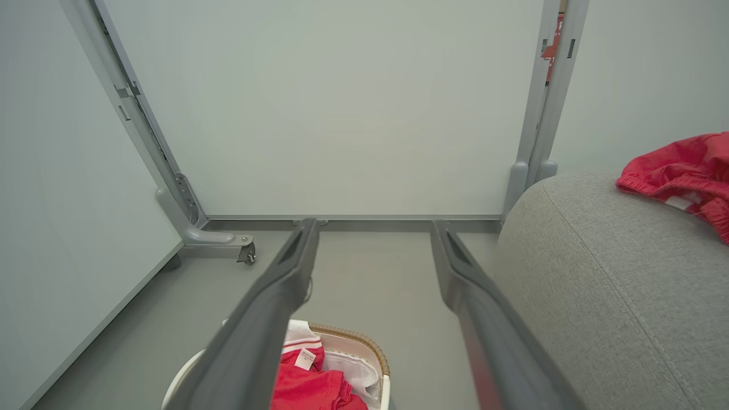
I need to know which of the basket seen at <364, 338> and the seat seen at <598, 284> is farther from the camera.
Looks like the basket.
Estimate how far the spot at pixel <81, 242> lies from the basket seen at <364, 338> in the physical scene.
That's roughly 61.6cm.
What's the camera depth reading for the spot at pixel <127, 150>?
Estimated at 65.9cm.
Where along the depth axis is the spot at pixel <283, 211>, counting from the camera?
About 87.9cm from the camera.
